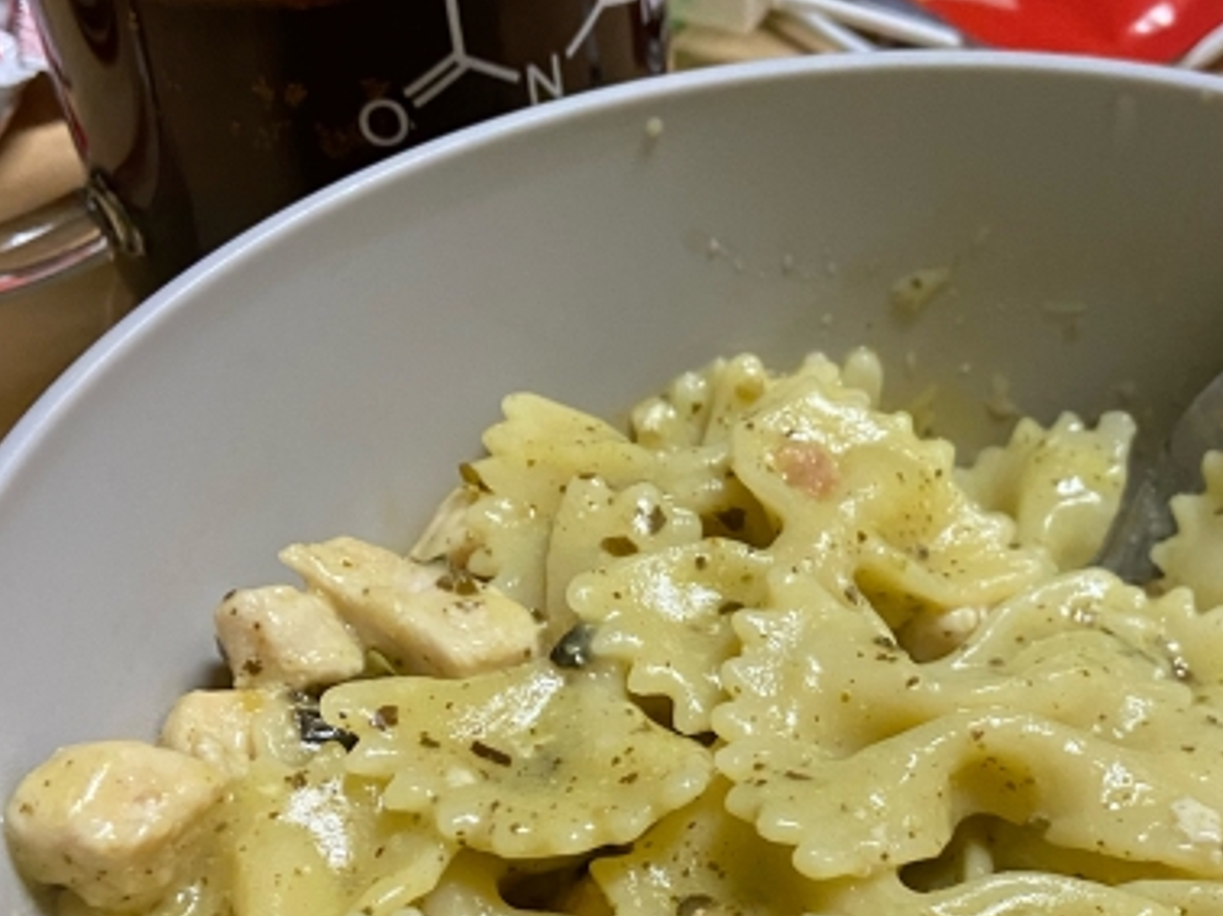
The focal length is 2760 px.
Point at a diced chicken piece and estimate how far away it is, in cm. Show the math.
Pixel: (415, 610)
Opposite edges: (283, 555), (528, 655)
Size in the image = sqrt((528 - 283)^2 + (655 - 555)^2) = 265 px
Actual size ≈ 2.6 cm
Depth = focal length * actual size / size in the image = 2760 * 2.6 / 265 = 27.1 cm
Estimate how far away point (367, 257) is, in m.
0.264
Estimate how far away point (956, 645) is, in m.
0.279
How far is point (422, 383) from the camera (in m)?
0.276
